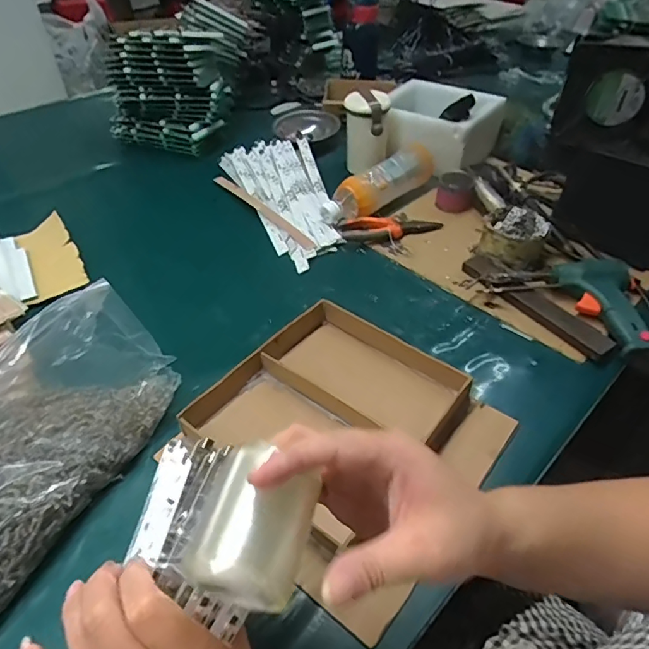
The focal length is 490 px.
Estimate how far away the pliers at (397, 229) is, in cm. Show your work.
Opposite edges: (339, 231), (443, 225)
True size across the view ≈ 15.4 cm
Size in pixels = √((443 − 339)² + (231 − 225)²) = 104 px
Distance = focal length × true size ÷ size in pixels = 490 × 15.4 ÷ 104 = 72.6 cm
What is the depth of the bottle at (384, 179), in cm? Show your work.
Opposite edges: (322, 215), (432, 158)
True size across the view ≈ 19.5 cm
Size in pixels = √((432 − 322)² + (215 − 158)²) = 124 px
Distance = focal length × true size ÷ size in pixels = 490 × 19.5 ÷ 124 = 77.1 cm
